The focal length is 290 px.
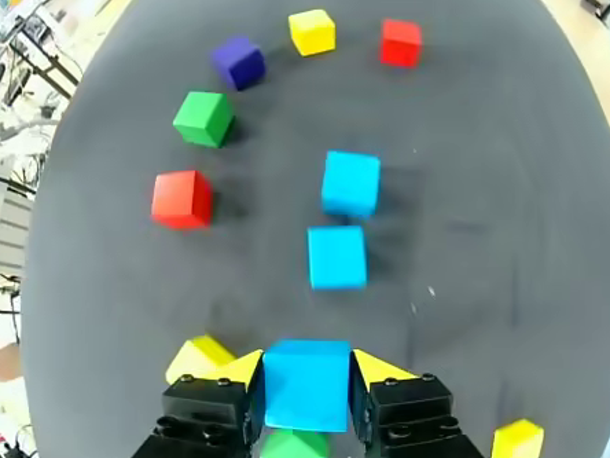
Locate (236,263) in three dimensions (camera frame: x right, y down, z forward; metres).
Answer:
(-0.045, 0.022, 0.187)

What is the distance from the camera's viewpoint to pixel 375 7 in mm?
238

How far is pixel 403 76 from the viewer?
213 mm

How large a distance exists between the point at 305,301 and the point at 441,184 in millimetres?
125

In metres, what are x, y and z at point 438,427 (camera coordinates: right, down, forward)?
(0.032, 0.048, 0.053)

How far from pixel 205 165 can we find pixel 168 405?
0.177m

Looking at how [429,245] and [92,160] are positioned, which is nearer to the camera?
[429,245]

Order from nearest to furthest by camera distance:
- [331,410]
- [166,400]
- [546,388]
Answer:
[166,400], [331,410], [546,388]

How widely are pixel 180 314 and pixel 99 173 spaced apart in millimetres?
153

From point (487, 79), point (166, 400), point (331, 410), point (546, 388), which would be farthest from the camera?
point (487, 79)

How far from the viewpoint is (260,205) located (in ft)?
0.639

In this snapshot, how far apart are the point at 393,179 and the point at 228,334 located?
0.153 meters

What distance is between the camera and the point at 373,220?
187 mm

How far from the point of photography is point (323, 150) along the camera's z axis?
7.91 inches

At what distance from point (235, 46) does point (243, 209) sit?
135mm

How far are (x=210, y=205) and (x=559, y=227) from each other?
0.282 m

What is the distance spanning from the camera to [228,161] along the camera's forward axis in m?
0.204

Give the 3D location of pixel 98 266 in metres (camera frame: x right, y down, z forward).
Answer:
(-0.171, 0.027, 0.195)

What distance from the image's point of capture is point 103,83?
24.3 cm

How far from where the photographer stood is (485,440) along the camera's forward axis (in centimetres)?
14.4

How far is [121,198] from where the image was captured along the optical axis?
206 millimetres

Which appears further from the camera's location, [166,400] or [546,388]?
[546,388]
